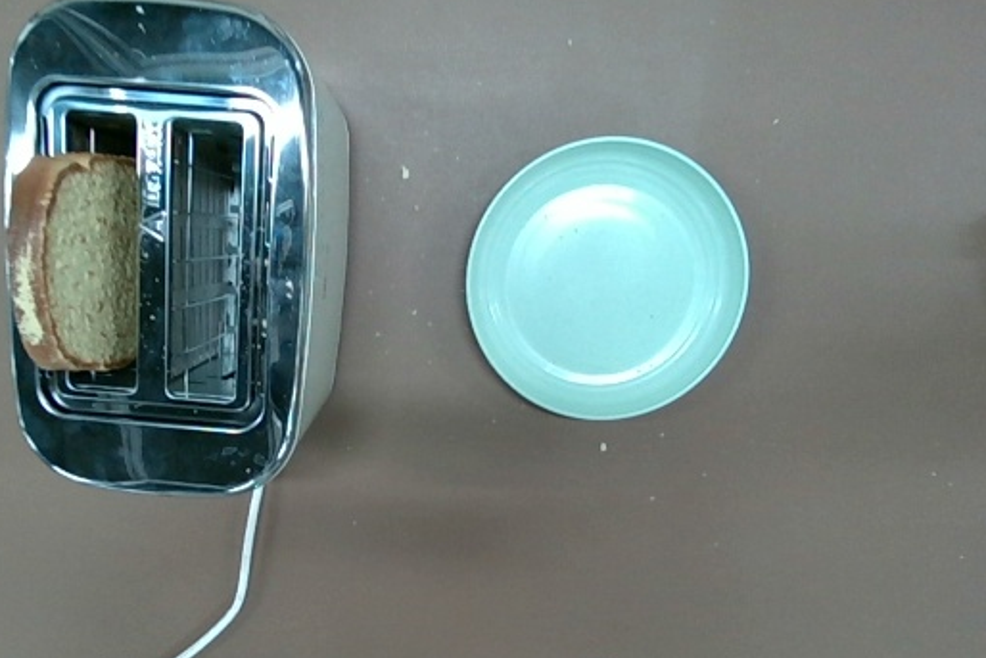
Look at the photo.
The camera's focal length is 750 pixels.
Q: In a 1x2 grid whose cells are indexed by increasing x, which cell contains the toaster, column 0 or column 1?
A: Column 0.
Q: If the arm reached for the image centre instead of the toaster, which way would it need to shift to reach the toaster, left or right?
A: Left.
